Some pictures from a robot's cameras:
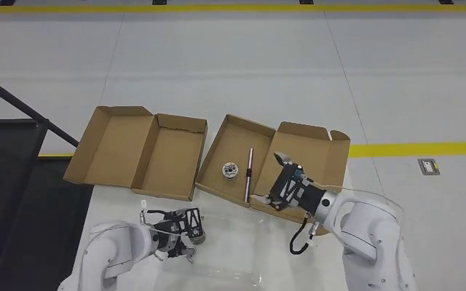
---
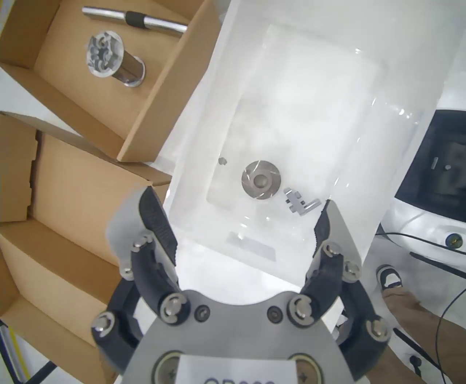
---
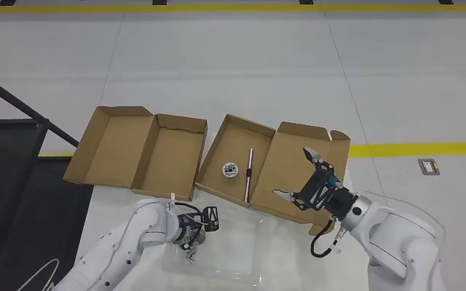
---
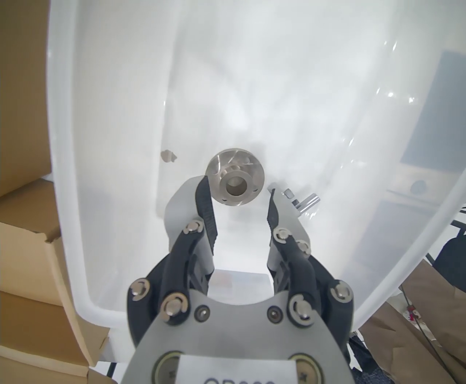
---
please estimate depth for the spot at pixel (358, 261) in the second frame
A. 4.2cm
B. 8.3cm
B

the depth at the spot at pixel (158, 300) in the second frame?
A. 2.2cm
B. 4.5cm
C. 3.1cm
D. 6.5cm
D

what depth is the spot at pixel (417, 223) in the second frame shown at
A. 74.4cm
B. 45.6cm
B

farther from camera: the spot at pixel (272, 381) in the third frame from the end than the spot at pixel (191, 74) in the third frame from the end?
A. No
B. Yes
A

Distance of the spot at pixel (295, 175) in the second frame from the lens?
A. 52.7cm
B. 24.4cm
B

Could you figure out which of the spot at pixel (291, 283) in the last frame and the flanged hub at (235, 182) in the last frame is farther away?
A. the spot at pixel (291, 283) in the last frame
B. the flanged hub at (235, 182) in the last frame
B

